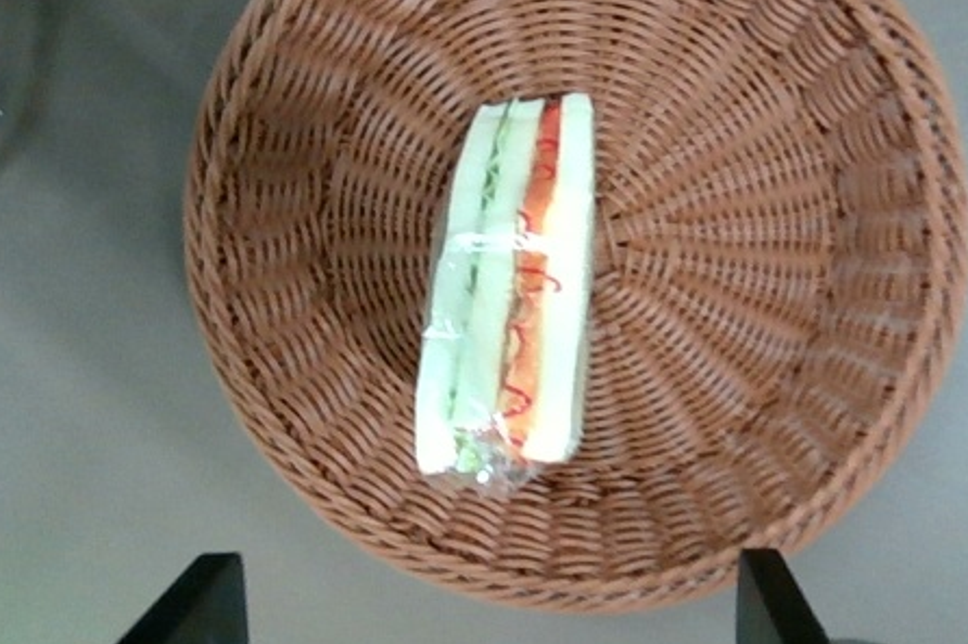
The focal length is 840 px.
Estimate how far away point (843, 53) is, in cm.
31.0
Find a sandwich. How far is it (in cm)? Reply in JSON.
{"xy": [511, 285], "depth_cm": 27.8}
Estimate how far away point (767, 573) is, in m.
0.135
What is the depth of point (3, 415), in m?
0.393
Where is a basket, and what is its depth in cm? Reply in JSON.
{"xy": [856, 79], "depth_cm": 31.2}
